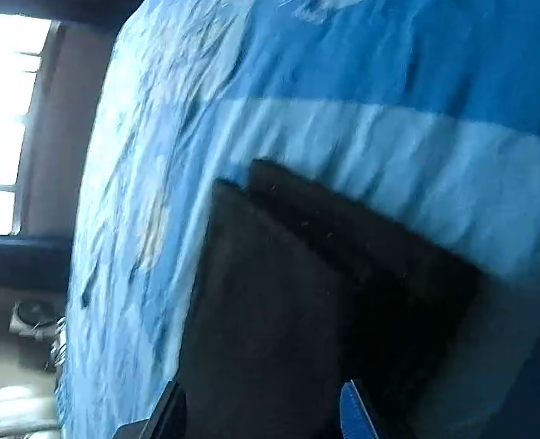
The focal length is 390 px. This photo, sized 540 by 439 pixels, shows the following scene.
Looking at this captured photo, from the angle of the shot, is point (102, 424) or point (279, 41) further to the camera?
point (102, 424)

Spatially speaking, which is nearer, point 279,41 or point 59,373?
point 279,41

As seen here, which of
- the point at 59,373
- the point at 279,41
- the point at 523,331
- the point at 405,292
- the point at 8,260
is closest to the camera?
the point at 523,331

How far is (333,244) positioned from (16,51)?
347.3 cm

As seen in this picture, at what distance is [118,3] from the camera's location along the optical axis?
8.176ft

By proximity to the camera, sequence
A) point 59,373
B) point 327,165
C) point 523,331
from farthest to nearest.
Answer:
1. point 59,373
2. point 327,165
3. point 523,331

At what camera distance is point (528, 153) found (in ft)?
0.314

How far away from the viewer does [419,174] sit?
5.15 inches

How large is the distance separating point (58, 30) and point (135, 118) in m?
2.778

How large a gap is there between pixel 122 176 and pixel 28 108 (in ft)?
9.121

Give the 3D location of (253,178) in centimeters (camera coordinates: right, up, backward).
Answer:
(-0.9, 2.4, -22.4)

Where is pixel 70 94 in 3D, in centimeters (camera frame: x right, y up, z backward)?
(-157.3, 107.4, -274.5)

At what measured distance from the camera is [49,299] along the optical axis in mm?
2923

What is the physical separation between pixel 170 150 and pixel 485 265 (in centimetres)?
35.2

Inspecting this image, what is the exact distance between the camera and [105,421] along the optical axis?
58.4 centimetres

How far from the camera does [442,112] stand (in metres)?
0.125

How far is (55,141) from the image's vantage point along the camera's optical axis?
2.802 metres

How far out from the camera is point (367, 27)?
16.4cm

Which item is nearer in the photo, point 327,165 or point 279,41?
point 327,165

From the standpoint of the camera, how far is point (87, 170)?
142.2 centimetres

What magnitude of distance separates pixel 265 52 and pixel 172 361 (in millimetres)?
254

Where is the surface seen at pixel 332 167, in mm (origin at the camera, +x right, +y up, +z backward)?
(28, 23, -172)

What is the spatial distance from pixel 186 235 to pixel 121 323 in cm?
27.3
